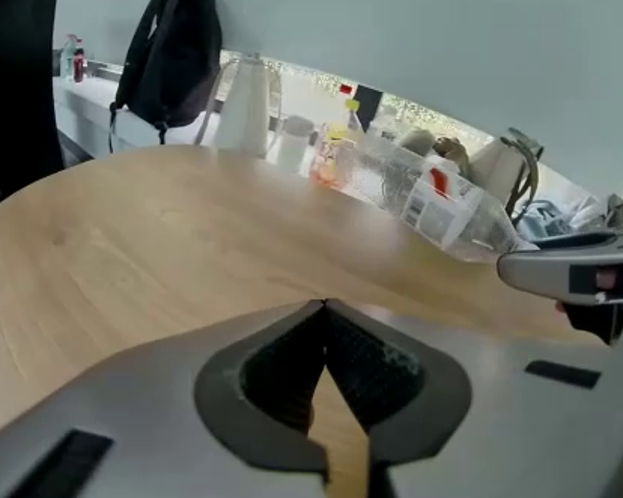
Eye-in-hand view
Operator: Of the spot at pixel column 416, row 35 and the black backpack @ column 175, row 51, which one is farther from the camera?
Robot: Probably the black backpack @ column 175, row 51.
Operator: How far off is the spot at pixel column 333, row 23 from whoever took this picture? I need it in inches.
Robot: 15.3 in or so.
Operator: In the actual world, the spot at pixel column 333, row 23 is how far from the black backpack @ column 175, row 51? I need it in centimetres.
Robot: Close to 43.8 cm.
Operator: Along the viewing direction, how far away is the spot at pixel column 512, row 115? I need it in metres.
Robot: That's 0.372 m.
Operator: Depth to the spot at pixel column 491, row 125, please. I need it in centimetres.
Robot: Maybe 40.8 cm.
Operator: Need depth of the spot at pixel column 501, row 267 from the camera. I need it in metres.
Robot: Maybe 0.150 m.
